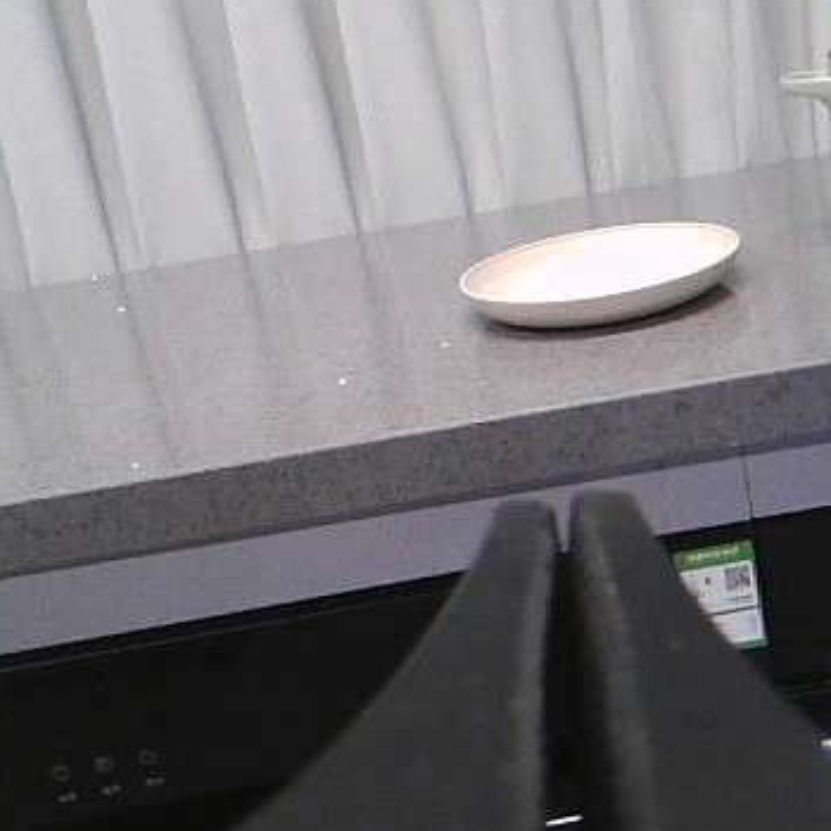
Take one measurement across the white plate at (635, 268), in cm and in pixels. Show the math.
Physical size ≈ 18.1 cm
Opposite edges: (472, 301), (738, 248)
Apparent size = √((738 − 472)² + (301 − 248)²) = 271 px
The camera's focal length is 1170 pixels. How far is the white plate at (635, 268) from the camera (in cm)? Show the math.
Depth = focal length × physical size / apparent size = 1170 × 18.1 / 271 = 78.1 cm
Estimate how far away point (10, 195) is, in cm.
123.9
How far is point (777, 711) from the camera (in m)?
0.078
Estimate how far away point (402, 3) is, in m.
1.195
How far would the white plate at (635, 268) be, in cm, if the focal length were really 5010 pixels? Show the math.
Depth = focal length × physical size / apparent size = 5010 × 18.1 / 271 = 334.6 cm
